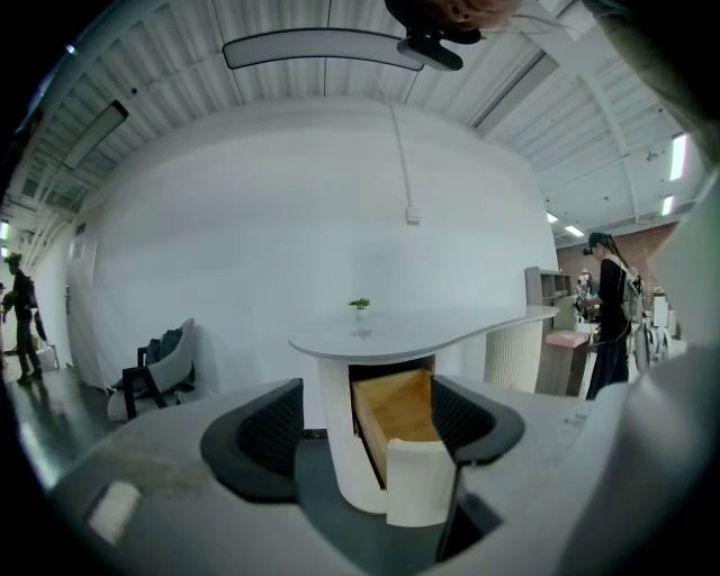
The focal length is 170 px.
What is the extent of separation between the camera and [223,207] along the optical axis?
771mm

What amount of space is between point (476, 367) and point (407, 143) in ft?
5.514

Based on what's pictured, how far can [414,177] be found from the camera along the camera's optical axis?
3.224 ft

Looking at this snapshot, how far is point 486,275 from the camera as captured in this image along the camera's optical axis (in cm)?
103.7

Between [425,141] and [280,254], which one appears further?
[425,141]

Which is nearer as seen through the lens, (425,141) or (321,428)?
(321,428)

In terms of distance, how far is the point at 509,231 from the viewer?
3.665 feet

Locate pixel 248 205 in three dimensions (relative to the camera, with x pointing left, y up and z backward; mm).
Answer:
(663, 489, -799)

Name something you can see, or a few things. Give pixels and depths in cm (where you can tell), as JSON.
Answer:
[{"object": "small plant", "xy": [358, 303], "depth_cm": 74.0}, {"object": "bench", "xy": [419, 327]}]

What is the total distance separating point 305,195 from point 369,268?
55.8 cm

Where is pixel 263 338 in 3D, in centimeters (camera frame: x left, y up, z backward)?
(51.7, -24.7, -78.4)

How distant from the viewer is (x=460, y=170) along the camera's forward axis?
3.496ft

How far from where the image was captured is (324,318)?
0.843 m

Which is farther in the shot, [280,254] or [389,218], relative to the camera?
[389,218]

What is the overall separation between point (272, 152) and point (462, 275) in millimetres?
1469

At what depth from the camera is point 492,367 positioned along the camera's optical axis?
67.2cm

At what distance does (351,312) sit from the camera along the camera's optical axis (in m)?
0.867

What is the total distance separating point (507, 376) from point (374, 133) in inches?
66.08
